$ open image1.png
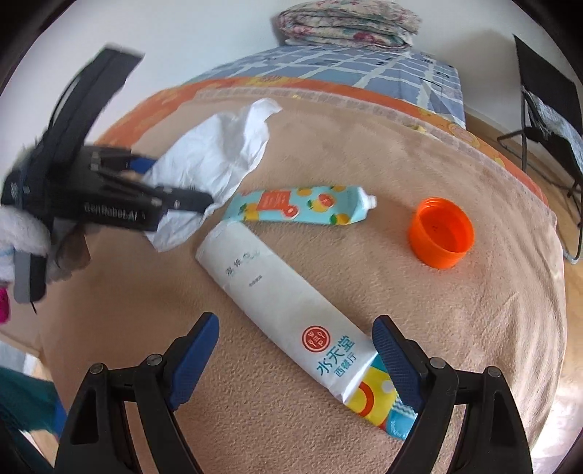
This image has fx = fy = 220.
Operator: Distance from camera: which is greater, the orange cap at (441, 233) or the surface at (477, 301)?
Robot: the orange cap at (441, 233)
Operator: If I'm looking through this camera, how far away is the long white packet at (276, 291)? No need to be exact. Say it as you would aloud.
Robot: one hundred twenty-four millimetres
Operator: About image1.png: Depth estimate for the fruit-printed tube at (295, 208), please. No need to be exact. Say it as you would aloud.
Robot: one hundred fifty-two millimetres
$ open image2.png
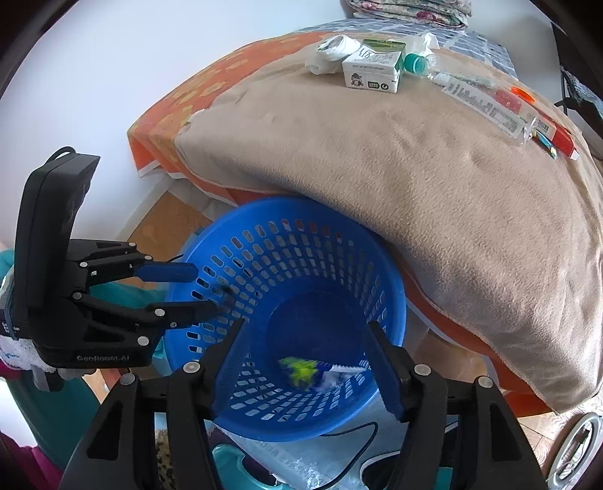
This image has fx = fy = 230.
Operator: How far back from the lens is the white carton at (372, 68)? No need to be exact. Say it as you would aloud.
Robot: one hundred eighty-six millimetres
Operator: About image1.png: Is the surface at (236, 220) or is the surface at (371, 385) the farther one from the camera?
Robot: the surface at (236, 220)
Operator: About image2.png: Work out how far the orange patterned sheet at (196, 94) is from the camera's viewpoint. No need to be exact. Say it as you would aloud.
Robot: four hundred two millimetres
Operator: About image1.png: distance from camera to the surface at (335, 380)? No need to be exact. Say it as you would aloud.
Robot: ninety-eight millimetres
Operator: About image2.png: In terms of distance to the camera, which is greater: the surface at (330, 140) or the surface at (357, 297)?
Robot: the surface at (357, 297)
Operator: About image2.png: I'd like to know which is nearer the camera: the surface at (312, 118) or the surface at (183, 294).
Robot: the surface at (312, 118)
